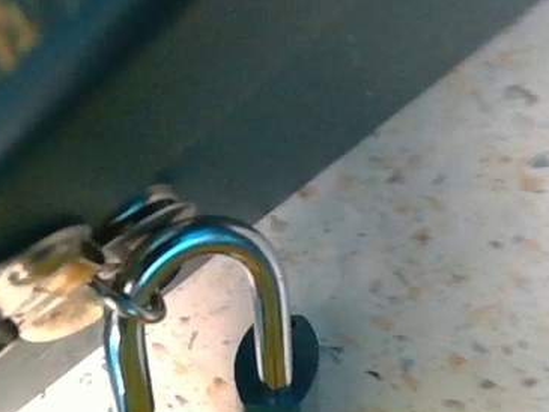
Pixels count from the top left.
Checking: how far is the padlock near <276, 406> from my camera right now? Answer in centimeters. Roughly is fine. about 7 centimeters
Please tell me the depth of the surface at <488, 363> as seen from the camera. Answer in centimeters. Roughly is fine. about 9 centimeters
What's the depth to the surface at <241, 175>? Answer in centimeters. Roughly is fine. about 7 centimeters
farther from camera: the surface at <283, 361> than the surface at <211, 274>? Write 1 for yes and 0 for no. 0
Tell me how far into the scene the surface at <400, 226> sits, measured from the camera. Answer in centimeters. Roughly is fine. about 10 centimeters
